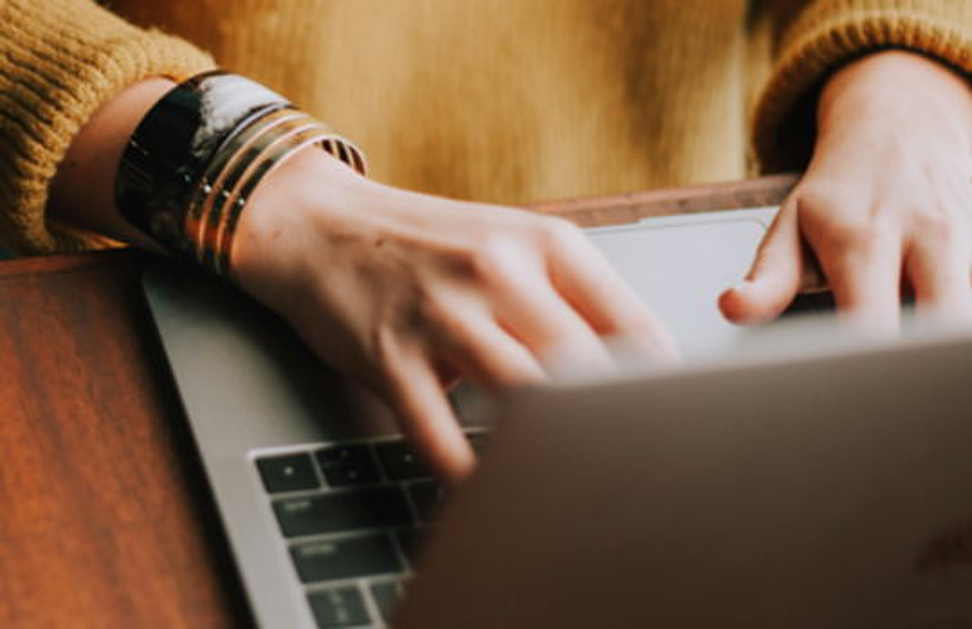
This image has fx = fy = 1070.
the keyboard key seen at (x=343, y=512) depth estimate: 275 millimetres
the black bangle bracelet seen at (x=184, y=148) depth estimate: 341 millimetres
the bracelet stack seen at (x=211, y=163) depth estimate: 338 millimetres
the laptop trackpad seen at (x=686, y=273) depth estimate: 371 millimetres
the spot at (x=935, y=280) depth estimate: 338 millimetres
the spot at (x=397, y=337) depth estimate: 300 millimetres
